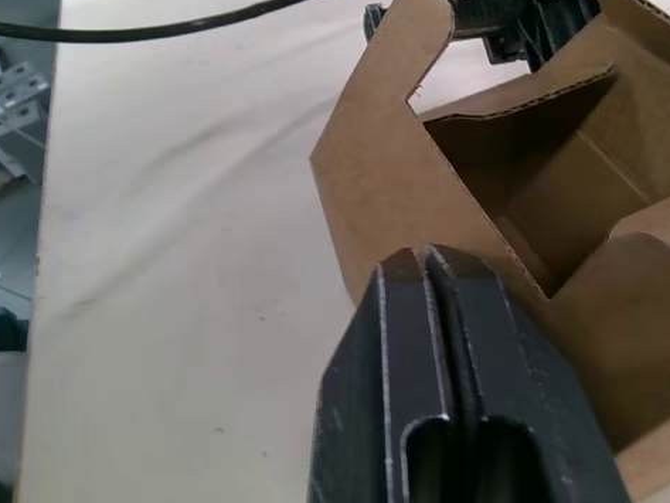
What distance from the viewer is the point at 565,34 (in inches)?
5.97

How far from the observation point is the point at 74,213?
0.243 metres

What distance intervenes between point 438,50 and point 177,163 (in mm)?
171

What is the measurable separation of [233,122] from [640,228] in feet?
0.693

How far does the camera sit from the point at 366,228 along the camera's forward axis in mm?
120

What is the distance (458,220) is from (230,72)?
212mm

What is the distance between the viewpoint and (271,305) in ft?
0.657

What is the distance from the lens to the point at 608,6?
0.117 metres

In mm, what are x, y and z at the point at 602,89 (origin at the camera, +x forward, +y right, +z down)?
(123, 61, -37)

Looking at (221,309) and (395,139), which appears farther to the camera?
(221,309)

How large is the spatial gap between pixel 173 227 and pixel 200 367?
67 mm

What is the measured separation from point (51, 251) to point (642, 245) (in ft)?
0.729

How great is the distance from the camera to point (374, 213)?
0.387 feet

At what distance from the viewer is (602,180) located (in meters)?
0.131

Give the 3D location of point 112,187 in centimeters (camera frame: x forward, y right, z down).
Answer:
(24.9, -9.8, -2.8)

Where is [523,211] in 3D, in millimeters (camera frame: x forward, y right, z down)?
(154, 53, -11)

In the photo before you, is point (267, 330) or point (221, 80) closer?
point (267, 330)

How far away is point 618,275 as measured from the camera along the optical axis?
0.079m

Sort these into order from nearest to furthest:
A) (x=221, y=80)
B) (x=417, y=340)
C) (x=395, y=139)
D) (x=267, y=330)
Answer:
(x=417, y=340) → (x=395, y=139) → (x=267, y=330) → (x=221, y=80)

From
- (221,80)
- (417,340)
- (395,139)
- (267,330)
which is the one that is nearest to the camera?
(417,340)

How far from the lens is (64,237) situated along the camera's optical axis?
0.236 meters

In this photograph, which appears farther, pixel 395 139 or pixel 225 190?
pixel 225 190

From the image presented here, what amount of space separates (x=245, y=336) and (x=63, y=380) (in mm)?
66
